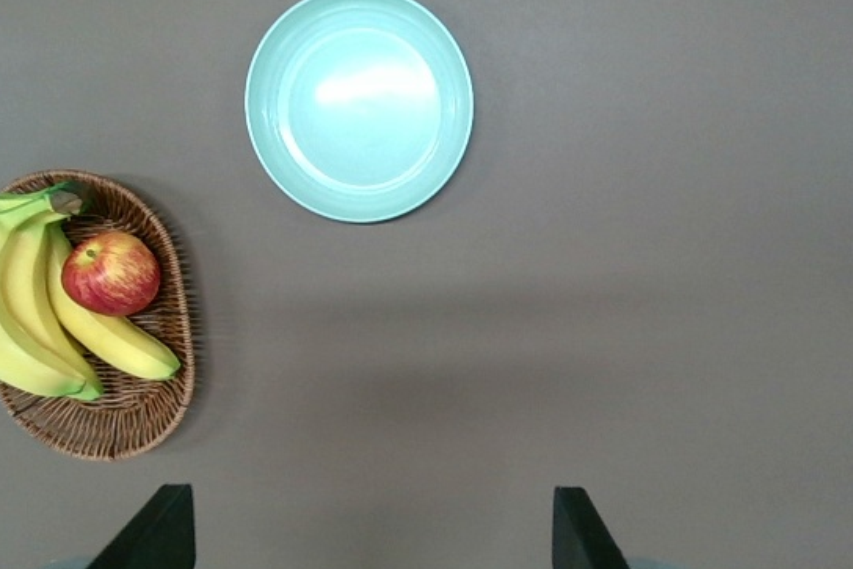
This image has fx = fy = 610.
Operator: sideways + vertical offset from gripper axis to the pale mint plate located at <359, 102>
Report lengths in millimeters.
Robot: 39 mm to the left; 177 mm up
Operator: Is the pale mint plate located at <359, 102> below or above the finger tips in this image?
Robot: above
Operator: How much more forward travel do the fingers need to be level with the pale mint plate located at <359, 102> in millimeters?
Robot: 393 mm
